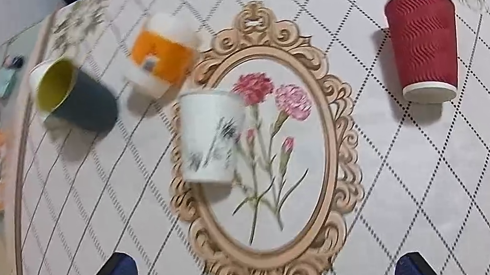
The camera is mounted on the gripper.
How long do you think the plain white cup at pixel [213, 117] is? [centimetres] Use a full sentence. At its longest, the plain white cup at pixel [213, 117] measures roughly 9.2 centimetres.
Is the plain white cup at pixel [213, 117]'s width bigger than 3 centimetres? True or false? True
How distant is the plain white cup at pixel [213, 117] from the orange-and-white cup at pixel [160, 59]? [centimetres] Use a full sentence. The segment joining the orange-and-white cup at pixel [160, 59] and the plain white cup at pixel [213, 117] has a length of 10.7 centimetres.
